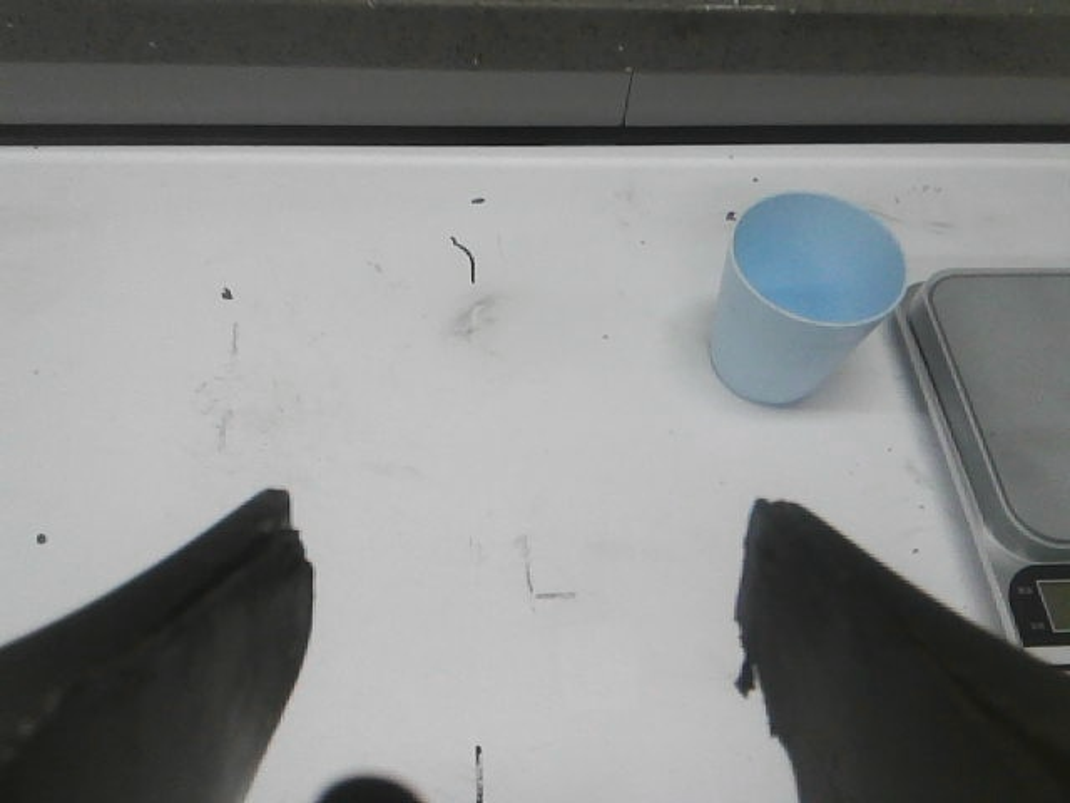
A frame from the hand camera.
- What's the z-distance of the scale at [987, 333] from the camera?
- Approximately 38.8 centimetres.
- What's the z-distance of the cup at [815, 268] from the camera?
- Approximately 40.0 centimetres.
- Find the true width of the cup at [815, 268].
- Around 9.8 centimetres across.
